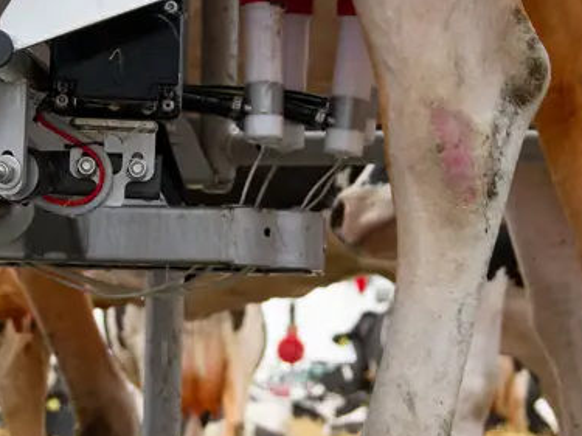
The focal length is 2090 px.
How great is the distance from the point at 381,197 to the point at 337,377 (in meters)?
17.0

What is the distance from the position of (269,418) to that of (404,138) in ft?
47.6

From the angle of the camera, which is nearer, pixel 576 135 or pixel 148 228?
pixel 148 228

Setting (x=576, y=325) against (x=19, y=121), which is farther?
(x=576, y=325)

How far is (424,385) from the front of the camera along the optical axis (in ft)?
9.70

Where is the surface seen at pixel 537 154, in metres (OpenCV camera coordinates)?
(0.61, -0.16, 5.16)

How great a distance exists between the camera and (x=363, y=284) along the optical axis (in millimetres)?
14665

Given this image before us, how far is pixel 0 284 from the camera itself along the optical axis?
22.8 feet

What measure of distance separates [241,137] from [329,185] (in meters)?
0.72

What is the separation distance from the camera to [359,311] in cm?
2633

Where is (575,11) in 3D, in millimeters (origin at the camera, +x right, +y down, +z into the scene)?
(563, -409, 4145)

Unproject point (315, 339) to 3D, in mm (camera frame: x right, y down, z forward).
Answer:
(332, 1616, 27892)

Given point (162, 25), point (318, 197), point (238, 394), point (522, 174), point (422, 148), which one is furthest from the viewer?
point (238, 394)

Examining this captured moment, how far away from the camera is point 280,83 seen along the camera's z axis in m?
3.30

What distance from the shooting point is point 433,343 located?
2989 mm

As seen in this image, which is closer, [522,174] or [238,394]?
[522,174]

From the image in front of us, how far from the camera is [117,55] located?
8.59ft

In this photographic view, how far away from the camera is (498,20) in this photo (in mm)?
3117

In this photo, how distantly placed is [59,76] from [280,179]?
378cm

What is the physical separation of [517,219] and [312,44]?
0.84 metres

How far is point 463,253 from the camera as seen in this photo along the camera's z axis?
120 inches

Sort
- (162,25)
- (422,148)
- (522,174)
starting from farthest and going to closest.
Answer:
(522,174) > (422,148) > (162,25)

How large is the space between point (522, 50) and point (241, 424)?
10.6 m
